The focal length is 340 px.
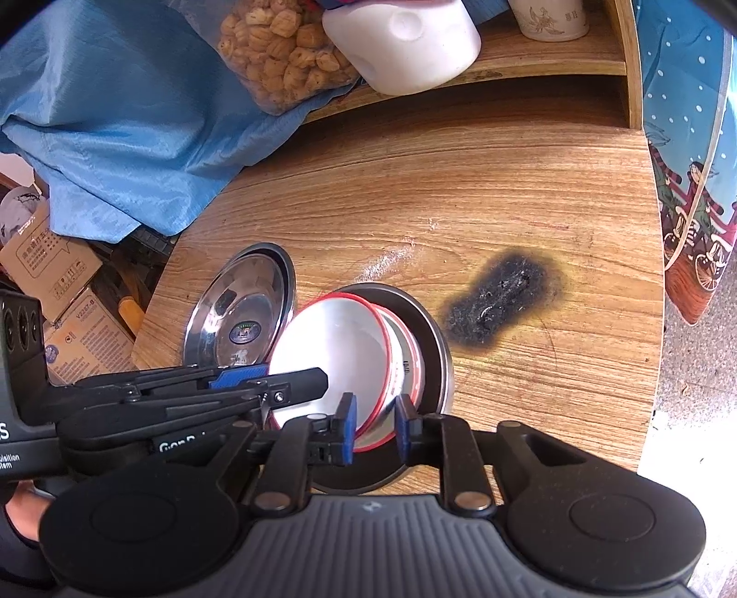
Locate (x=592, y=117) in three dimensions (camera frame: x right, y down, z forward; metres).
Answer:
(0.187, -0.173, 0.208)

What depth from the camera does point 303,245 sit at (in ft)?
1.094

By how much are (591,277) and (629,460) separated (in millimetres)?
111

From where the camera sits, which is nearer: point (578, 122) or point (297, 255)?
point (578, 122)

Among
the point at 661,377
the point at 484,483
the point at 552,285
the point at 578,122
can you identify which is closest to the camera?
the point at 484,483

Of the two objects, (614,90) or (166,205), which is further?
(166,205)

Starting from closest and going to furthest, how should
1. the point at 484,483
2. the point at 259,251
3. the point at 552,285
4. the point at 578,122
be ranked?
the point at 484,483 → the point at 552,285 → the point at 578,122 → the point at 259,251

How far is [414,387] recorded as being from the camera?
0.151 metres

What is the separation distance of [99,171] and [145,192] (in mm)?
102

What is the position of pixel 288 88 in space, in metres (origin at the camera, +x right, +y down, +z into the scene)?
(-0.089, -0.243, 0.289)

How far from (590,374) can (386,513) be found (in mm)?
160

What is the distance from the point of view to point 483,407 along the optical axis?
0.187m

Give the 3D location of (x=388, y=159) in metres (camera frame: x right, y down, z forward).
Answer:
(0.016, -0.161, 0.316)

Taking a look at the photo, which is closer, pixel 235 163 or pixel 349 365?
pixel 349 365

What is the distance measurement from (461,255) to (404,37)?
165 millimetres

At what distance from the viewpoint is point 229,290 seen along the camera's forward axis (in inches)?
13.48

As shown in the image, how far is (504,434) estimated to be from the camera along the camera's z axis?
0.269 ft

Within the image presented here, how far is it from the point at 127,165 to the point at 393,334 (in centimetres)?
58.2

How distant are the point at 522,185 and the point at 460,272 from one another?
8.6 cm

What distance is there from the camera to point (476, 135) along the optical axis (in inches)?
10.51

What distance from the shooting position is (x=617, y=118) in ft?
0.635

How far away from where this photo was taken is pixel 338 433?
99mm

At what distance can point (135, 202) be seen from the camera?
45.7cm
